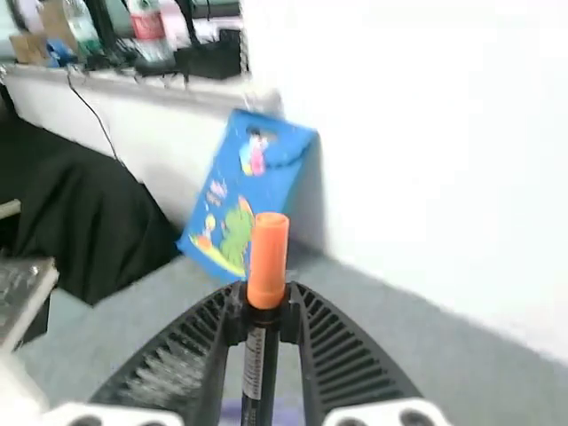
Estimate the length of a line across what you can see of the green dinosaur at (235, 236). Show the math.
True size: about 9.0 cm
Endpoints: (231, 264), (241, 208)
Size in pixels = sqrt((241 - 231)^2 + (264 - 208)^2) = 57 px
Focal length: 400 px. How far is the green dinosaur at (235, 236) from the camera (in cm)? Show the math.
Distance = focal length * true size / size in pixels = 400 * 9.0 / 57 = 63.2 cm
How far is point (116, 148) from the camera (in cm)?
124.4
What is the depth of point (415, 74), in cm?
45.8
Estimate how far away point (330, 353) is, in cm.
9.3
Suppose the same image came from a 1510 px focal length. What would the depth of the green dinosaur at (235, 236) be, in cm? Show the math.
Distance = focal length * true size / size in pixels = 1510 * 9.0 / 57 = 238.4 cm
